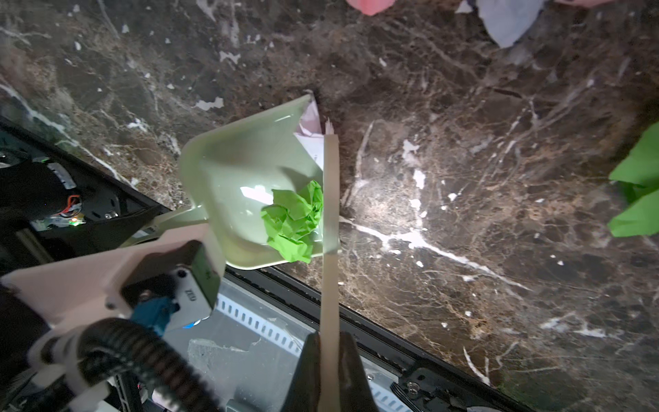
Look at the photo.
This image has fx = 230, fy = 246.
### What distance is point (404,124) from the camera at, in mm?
171

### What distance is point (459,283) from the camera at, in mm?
210

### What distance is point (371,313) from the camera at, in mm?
258

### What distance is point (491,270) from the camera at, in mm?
197

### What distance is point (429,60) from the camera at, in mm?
150

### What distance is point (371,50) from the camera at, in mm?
158

